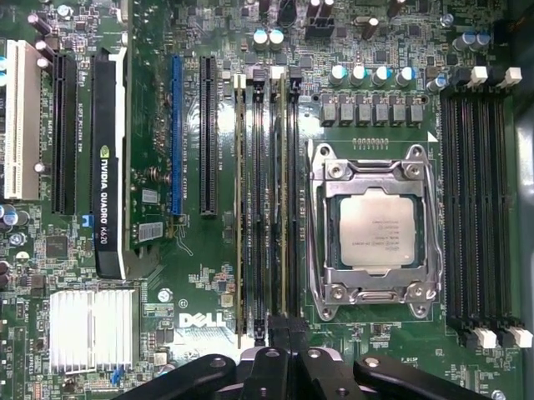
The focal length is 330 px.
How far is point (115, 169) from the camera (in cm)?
12.1
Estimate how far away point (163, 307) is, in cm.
18.8
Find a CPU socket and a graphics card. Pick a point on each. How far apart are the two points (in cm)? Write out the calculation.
CPU socket: pixel (375, 226), depth ≈ 18.8 cm
Graphics card: pixel (109, 167), depth ≈ 12.1 cm
Offset in the image plane ≈ 12.3 cm
Depth offset = 18.8 - 12.1 = 6.7 cm
Total distance = √(offset in the image plane² + depth offset²) = √(12.3² + 6.7²) = 14.0 cm
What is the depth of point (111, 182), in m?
0.121
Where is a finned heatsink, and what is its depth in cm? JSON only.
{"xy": [90, 329], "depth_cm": 17.6}
